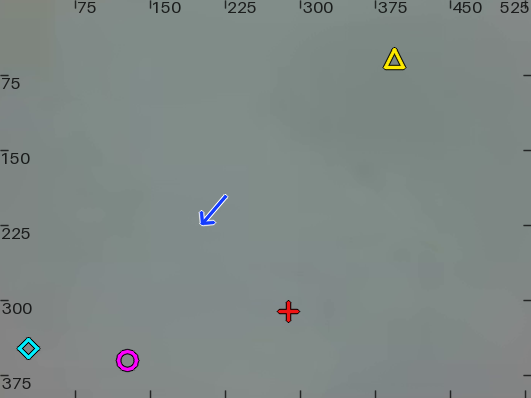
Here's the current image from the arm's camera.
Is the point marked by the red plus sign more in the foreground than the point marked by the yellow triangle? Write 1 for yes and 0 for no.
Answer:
1
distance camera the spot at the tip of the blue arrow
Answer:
approximately 39.7 centimeters
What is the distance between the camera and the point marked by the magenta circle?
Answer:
approximately 36.5 centimeters
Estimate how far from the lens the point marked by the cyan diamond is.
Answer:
approximately 36.8 centimeters
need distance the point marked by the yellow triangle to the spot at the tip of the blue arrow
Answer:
approximately 12.7 centimeters
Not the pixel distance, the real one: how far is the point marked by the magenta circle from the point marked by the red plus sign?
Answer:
approximately 6.6 centimeters
